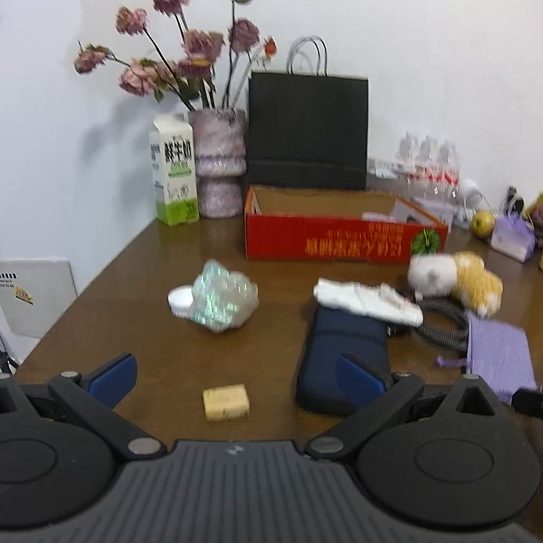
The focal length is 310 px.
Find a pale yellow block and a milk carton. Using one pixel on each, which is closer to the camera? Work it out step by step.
Pale yellow block: pixel (225, 402), depth ≈ 20.6 cm
Milk carton: pixel (171, 144), depth ≈ 56.0 cm
Compare the depths: 20.6 < 56.0
Closer: pale yellow block
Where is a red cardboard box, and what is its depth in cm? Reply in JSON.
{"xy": [287, 223], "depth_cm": 42.6}
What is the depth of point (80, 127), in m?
0.694
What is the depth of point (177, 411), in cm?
21.4
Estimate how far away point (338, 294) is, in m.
0.286
